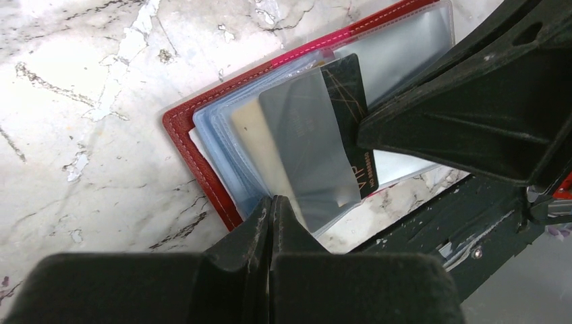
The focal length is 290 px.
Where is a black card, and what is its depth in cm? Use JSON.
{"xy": [340, 72], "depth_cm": 14.8}
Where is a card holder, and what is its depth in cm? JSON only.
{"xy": [177, 118], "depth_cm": 13.2}
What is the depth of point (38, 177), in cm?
11.3
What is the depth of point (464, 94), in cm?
12.3
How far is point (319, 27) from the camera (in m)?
0.158
